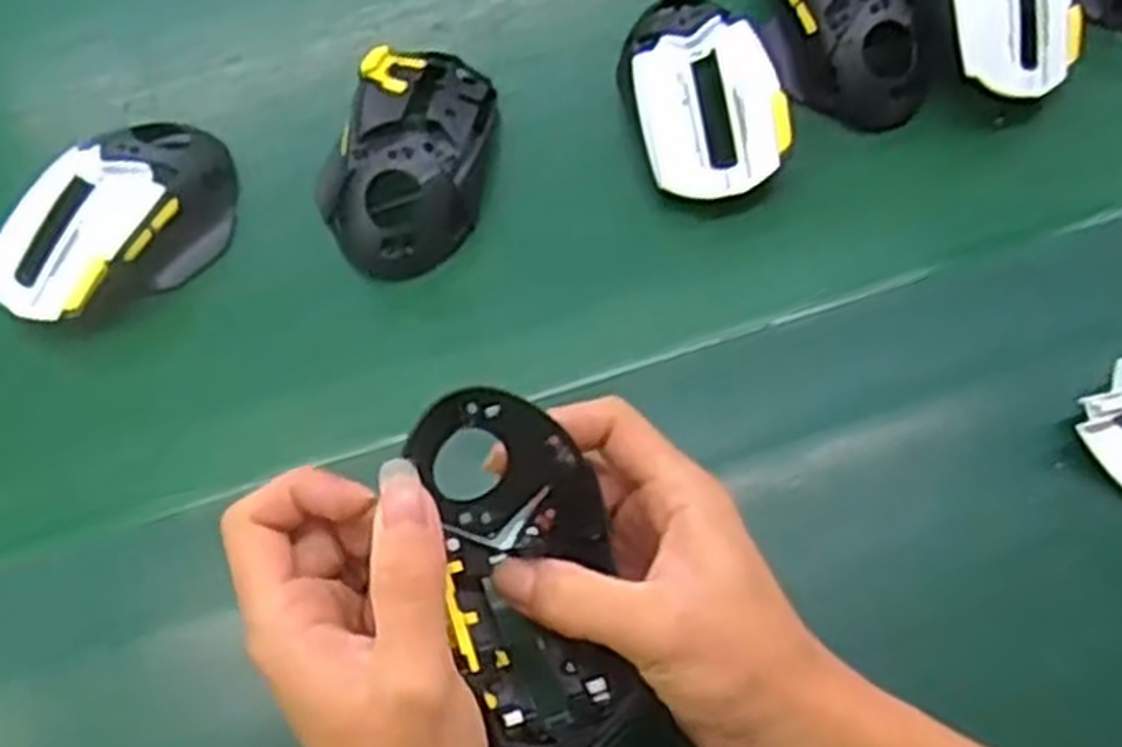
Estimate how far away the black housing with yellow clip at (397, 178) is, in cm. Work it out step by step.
Edges: (445, 52), (369, 278)
True size ~ 10.9 cm
Size in the image = sqrt((445 - 369)**2 + (278 - 52)**2) = 238 px
Focal length ~ 1110 px
Distance = focal length * true size / size in the image = 1110 * 10.9 / 238 = 50.8 cm
